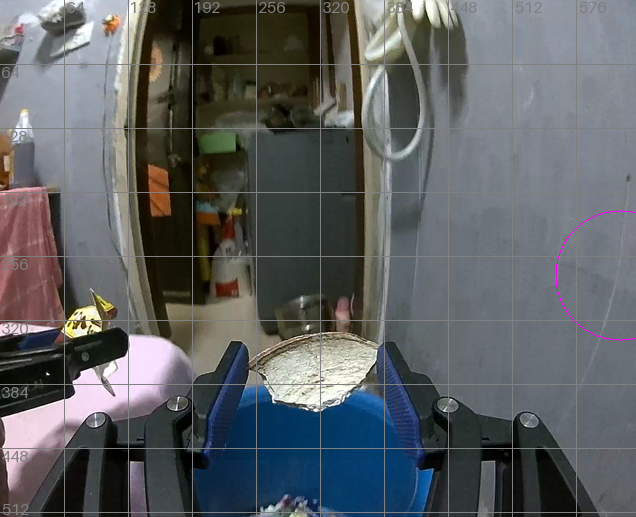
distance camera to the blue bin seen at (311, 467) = 35.7 cm.
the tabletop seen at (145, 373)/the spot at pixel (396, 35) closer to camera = The tabletop seen at (145, 373).
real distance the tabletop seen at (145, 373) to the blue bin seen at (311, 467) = 28.2 cm.
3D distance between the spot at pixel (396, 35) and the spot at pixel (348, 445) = 84.5 cm.
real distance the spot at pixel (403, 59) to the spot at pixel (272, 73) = 150.1 cm.
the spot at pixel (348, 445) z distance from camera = 32.9 cm.
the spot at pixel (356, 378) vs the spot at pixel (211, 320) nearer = The spot at pixel (356, 378).
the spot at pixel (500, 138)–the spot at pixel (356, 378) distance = 54.4 cm.
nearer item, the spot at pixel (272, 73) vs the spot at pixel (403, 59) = The spot at pixel (403, 59).
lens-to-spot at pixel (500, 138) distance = 44.1 cm.
